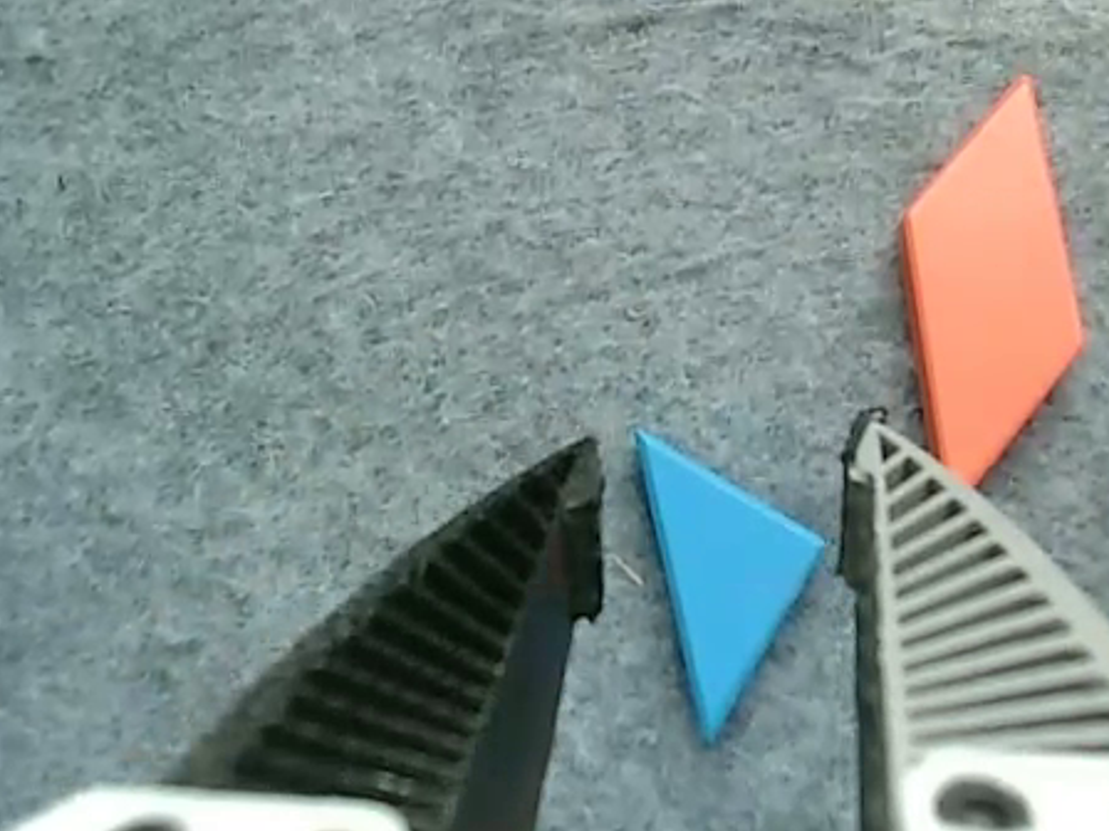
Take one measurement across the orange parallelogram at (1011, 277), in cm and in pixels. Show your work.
True size ≈ 2.7 cm
Opposite edges: (905, 298), (1073, 266)
Apparent size = √((1073 − 905)² + (298 − 266)²) = 171 px
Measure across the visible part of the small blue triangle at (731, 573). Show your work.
True size ≈ 2.4 cm
Opposite edges: (666, 589), (822, 553)
Apparent size = √((822 − 666)² + (589 − 553)²) = 160 px
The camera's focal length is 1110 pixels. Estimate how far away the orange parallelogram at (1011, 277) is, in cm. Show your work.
Depth = focal length × true size / apparent size = 1110 × 2.7 / 171 = 17.5 cm
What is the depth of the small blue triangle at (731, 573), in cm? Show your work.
Depth = focal length × true size / apparent size = 1110 × 2.4 / 160 = 16.6 cm
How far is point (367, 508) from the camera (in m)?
0.18
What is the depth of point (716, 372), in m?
0.18
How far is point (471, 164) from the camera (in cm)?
19.7
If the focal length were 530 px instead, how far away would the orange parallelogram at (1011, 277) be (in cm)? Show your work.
Depth = focal length × true size / apparent size = 530 × 2.7 / 171 = 8.4 cm
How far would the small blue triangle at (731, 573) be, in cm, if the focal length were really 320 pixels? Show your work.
Depth = focal length × true size / apparent size = 320 × 2.4 / 160 = 4.8 cm
